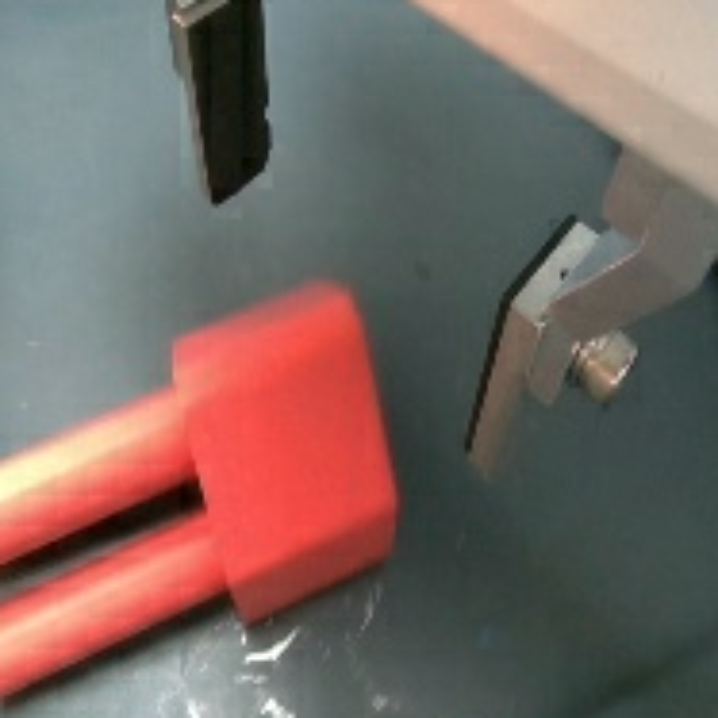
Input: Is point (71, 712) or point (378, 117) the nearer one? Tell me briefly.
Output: Looks like point (71, 712).
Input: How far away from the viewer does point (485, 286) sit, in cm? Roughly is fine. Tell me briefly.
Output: Depth: 21 cm.
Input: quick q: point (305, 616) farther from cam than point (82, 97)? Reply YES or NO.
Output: NO.
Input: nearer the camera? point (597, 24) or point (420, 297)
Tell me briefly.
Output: Point (597, 24) is closer to the camera.
